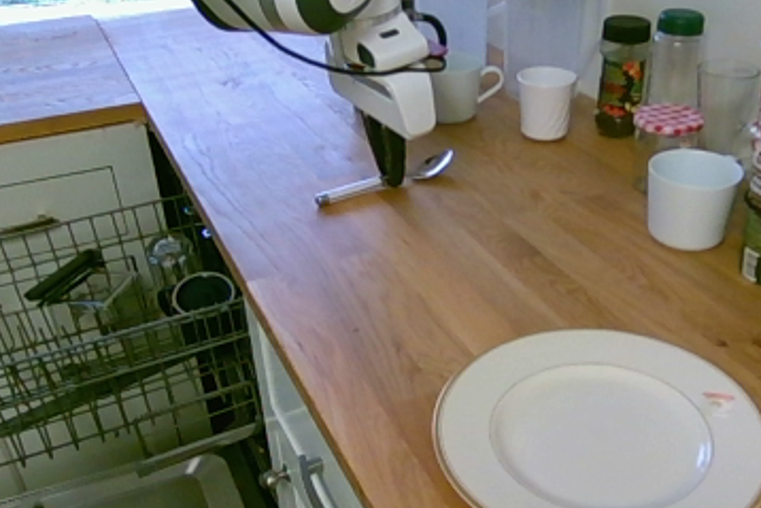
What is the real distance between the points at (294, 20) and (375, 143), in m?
0.24
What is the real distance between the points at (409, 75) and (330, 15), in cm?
11.6
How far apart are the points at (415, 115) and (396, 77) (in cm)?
4.6
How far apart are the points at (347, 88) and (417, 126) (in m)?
0.15
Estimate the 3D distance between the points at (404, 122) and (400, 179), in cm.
13.6
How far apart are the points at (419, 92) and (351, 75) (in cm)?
12.9
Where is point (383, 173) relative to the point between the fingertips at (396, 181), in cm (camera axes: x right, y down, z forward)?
-1.6, -1.0, -0.2
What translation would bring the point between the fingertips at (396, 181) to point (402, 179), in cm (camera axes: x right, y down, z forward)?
1.0, 0.0, -2.0
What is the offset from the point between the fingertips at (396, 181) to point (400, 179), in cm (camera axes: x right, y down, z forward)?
0.7, 0.0, -2.1
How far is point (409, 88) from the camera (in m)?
0.89
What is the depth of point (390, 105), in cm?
91.5
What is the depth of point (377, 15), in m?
0.88
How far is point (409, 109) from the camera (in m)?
0.89
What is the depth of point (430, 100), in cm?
90.3
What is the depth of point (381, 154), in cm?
103.0
